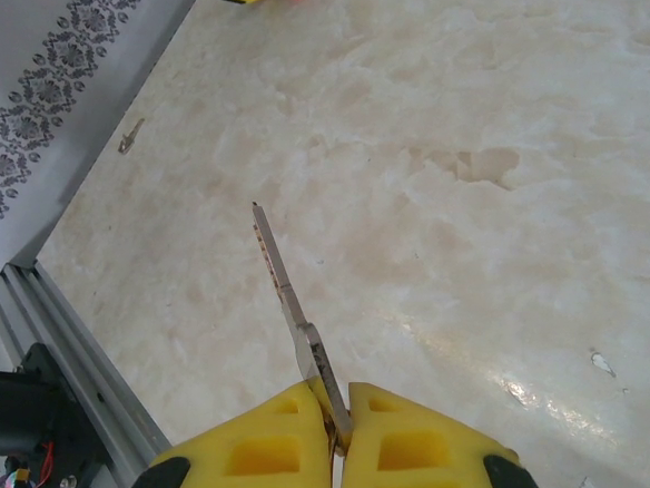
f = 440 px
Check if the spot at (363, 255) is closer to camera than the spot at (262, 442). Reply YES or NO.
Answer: NO
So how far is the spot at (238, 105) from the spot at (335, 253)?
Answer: 22.7 centimeters or so.
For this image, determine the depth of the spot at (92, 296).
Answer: The spot at (92, 296) sits about 46.6 centimeters away.
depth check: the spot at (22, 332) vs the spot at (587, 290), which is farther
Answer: The spot at (22, 332) sits farther back.
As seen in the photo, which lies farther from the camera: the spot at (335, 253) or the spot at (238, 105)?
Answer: The spot at (238, 105) is further away.
